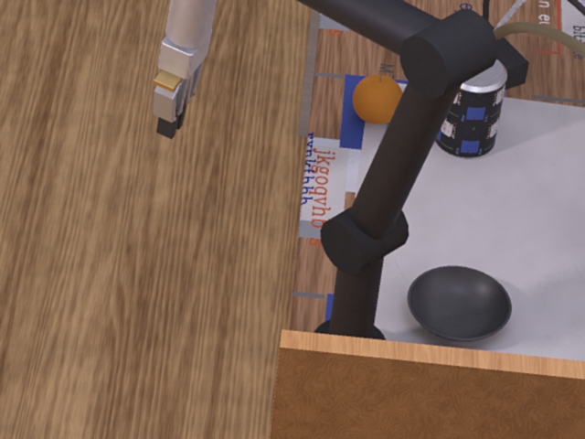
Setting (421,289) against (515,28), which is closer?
(421,289)

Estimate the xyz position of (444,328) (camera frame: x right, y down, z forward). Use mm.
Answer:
(166, 119, 2467)

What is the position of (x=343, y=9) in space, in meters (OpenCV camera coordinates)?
(0.048, -0.198, 2.128)

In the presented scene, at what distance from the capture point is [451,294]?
8.218 feet

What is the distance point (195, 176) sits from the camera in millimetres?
3762

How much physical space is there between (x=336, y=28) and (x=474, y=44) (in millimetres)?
813

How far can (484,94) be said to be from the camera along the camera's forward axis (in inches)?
102.89

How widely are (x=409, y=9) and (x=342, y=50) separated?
28.70 inches

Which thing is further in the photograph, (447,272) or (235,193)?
(235,193)

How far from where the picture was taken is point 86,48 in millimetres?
3989

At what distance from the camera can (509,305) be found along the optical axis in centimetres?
246.9

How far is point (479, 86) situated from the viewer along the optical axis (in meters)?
2.611

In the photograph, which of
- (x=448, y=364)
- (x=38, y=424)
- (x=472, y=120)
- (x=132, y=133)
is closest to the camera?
(x=448, y=364)

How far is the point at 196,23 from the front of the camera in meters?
2.348

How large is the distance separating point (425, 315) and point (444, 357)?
65.6 centimetres

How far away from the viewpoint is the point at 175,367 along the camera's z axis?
344.0 centimetres

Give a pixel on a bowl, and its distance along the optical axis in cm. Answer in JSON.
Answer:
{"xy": [459, 304], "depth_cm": 249.7}

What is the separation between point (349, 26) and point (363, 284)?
12.05 inches
